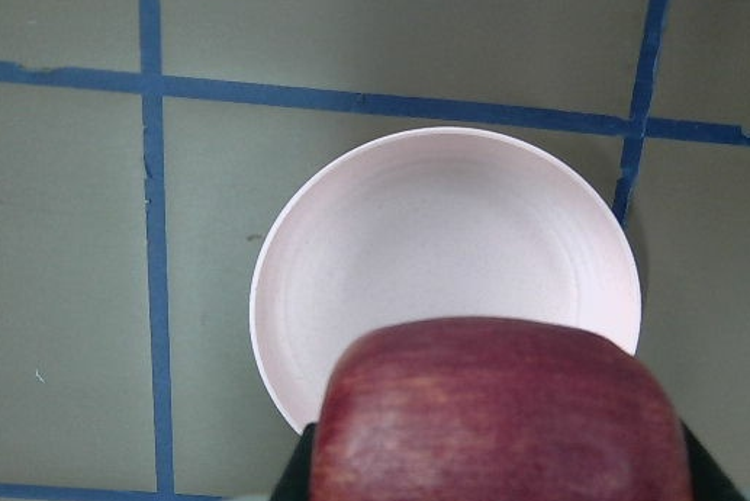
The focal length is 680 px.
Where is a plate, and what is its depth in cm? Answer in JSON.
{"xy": [446, 254], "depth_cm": 35.6}
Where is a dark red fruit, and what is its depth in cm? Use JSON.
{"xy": [501, 474], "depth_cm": 10.9}
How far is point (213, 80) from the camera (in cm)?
33.0
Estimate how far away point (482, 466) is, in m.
0.110
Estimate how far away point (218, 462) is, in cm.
39.4
